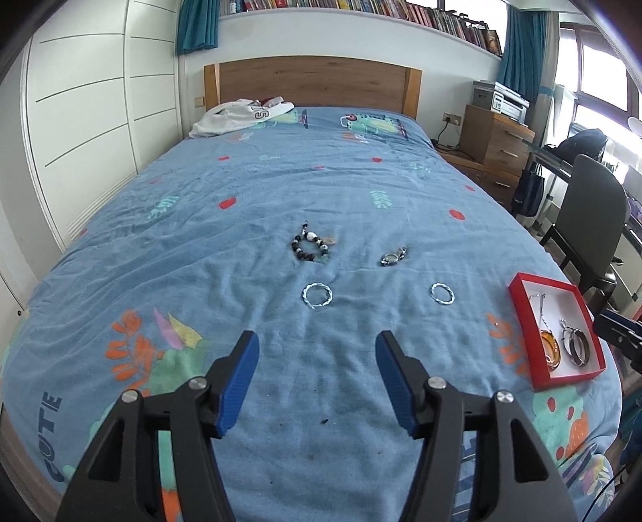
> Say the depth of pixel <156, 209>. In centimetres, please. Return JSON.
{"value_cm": 49.8}
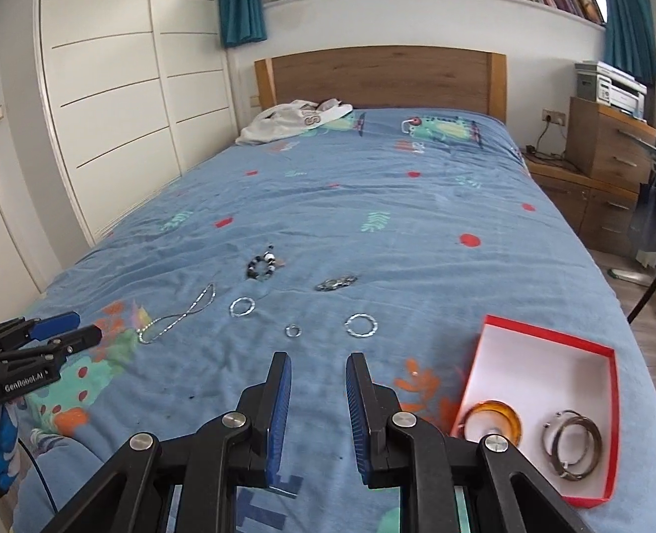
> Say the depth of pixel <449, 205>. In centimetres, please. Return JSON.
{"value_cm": 70.3}
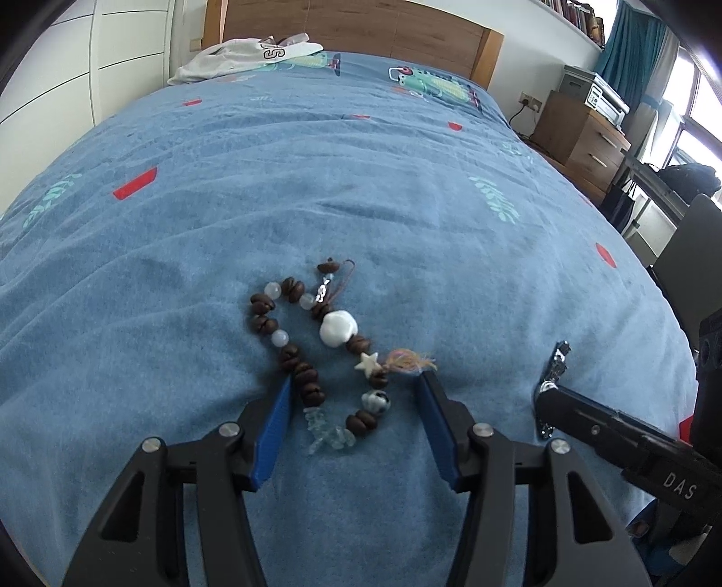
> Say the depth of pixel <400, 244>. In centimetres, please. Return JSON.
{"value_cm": 16.1}
